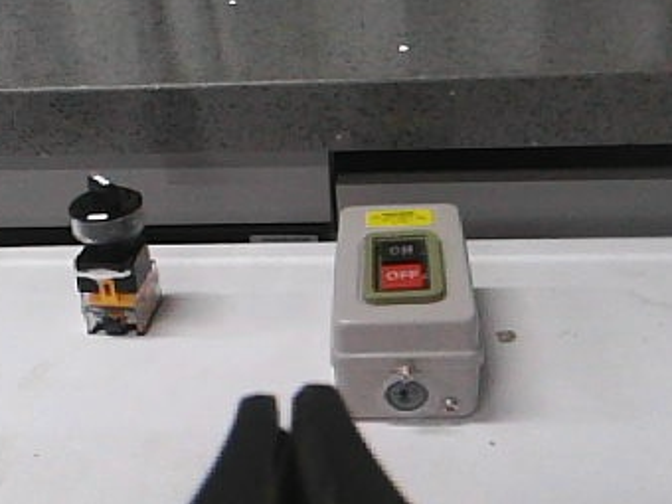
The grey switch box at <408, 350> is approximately 5.6cm in width.
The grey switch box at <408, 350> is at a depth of 37.7cm.
